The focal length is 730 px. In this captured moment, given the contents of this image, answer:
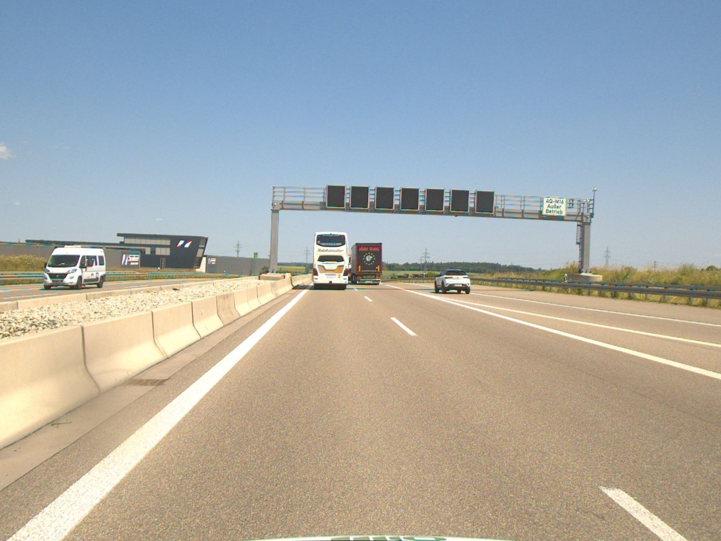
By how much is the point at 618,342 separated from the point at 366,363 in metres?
6.54

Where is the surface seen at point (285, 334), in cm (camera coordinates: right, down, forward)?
(-169, 139, 1653)

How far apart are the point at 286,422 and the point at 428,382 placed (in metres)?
3.03

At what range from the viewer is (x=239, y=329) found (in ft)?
58.5

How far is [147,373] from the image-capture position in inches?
410

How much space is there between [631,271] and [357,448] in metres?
46.5

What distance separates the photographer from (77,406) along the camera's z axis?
7842mm

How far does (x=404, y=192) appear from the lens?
5416cm

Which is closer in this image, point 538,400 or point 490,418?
point 490,418

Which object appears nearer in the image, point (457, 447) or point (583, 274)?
point (457, 447)

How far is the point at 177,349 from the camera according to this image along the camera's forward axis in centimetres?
1324

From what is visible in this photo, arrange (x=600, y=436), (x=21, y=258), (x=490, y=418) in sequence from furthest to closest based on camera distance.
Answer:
(x=21, y=258), (x=490, y=418), (x=600, y=436)

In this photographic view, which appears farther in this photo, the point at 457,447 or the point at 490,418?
the point at 490,418

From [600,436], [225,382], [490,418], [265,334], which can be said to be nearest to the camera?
[600,436]

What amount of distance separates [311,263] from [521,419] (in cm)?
4395

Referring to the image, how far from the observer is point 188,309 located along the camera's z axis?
15165mm

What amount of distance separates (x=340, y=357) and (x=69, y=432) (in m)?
6.30

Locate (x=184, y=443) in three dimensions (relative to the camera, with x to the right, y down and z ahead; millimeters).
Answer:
(-1525, 1425, 6269)

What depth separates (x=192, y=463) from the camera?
225 inches

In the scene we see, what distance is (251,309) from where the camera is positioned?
25.7 meters

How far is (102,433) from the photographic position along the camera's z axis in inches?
257

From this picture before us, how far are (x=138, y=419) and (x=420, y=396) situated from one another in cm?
333

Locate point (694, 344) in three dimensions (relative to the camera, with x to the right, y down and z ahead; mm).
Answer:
(6820, 1440, 14961)
